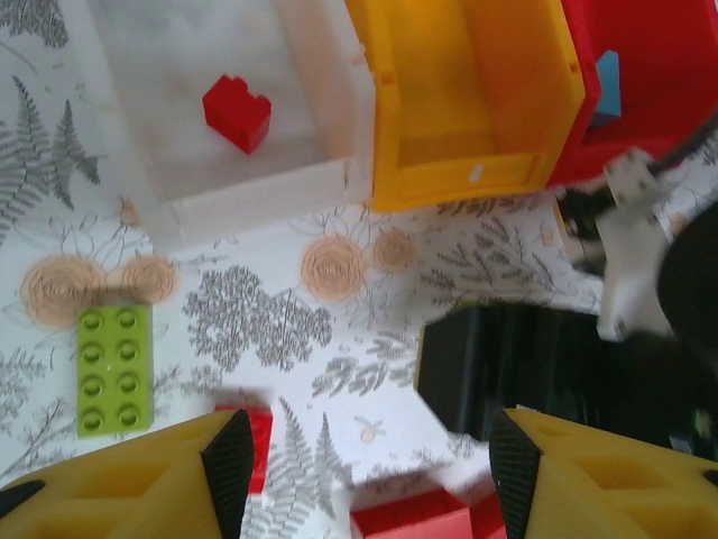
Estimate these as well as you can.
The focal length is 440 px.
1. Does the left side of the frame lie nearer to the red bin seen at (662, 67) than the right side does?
No
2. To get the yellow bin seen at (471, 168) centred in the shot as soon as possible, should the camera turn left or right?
Right
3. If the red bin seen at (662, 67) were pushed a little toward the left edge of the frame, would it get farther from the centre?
No
